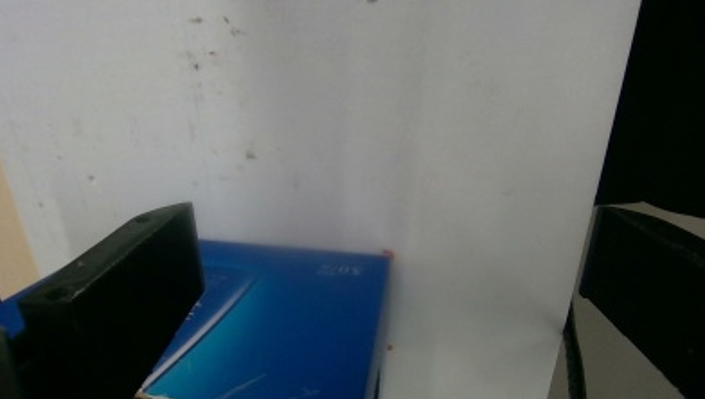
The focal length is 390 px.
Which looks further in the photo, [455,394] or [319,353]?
[455,394]

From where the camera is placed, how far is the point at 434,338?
1.092 feet

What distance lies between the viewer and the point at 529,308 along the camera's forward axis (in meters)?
0.309

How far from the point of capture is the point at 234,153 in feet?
1.004

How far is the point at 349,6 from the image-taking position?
256 mm

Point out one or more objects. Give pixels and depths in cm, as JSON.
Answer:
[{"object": "blue box", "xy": [285, 338], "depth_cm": 22.1}]

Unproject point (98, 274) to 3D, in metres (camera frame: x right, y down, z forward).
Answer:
(-0.042, 0.012, 0.063)

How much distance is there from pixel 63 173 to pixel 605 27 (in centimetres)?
43.1

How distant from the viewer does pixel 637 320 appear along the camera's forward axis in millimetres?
78

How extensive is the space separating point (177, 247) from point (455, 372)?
320 mm

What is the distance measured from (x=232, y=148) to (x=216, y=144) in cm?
1.4

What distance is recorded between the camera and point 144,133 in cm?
31.3

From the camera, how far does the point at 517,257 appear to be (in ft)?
0.972

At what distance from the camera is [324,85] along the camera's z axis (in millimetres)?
276

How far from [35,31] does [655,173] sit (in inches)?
20.70

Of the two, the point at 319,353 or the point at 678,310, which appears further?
the point at 319,353

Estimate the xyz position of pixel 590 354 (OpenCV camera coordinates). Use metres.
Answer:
(0.606, 0.397, 0.986)

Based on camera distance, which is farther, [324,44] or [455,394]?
[455,394]
